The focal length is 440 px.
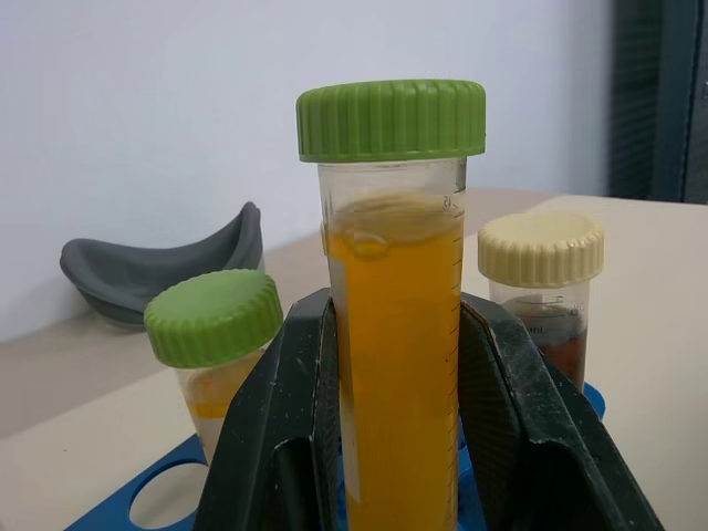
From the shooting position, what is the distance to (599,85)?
940mm

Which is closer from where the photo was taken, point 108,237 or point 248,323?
point 248,323

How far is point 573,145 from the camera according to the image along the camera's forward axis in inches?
36.58

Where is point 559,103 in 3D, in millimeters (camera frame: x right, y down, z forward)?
(417, -331, 871)

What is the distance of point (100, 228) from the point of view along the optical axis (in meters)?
0.444

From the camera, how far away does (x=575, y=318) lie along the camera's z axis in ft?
0.428

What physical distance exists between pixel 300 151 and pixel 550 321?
0.093 m

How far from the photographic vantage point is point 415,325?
3.12 inches

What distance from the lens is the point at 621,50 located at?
961 mm

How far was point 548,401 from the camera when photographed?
62 mm

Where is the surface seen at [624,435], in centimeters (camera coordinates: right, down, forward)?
(12.1, 7.6, 19.2)

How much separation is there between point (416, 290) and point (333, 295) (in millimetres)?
19

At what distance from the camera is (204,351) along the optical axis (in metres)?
0.108

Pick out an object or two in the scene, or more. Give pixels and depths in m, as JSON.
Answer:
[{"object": "yellow tube", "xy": [395, 332], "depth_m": 0.080}]

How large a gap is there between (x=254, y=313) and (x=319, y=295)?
0.87 inches

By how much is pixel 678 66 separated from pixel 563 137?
286 mm

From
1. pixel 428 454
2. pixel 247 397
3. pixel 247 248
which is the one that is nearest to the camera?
pixel 247 397
